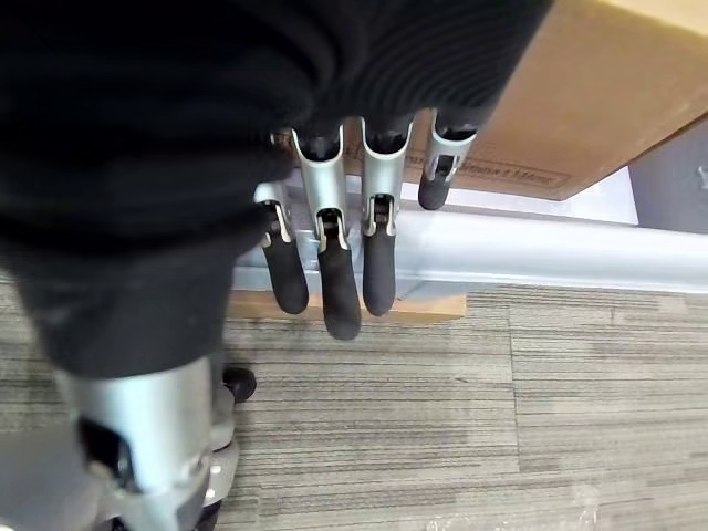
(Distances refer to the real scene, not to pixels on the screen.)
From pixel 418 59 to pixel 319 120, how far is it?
0.03 meters

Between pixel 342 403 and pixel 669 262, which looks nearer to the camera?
pixel 669 262

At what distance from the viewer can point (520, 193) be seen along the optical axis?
0.732 ft

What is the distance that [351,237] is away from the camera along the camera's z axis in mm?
142

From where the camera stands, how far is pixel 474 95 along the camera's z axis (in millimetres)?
74

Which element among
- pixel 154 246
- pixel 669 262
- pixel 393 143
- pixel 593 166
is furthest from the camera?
pixel 593 166

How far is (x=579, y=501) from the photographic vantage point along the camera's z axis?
2.130 feet

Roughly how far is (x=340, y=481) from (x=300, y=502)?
2.71 inches

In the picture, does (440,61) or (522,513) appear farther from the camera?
(522,513)

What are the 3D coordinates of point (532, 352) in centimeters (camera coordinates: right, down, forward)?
(38.8, 13.8, 69.4)

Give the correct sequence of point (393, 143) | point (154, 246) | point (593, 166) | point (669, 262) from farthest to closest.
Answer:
point (593, 166), point (669, 262), point (393, 143), point (154, 246)

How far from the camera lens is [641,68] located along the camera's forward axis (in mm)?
122

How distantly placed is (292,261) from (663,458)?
3.184ft

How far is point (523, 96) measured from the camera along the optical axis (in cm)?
14.2

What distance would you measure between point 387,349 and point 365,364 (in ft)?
0.17

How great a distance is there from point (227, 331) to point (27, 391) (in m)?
0.28

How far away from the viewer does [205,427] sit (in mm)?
75

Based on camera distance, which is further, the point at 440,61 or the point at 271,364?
the point at 271,364

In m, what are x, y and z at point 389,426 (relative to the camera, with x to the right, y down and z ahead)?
(0.093, 0.249, 0.607)

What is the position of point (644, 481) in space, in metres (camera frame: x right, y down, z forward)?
(0.610, 0.395, 0.687)

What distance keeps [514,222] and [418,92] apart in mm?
96

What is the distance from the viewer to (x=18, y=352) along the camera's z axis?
505mm

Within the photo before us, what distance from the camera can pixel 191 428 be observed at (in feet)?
0.23
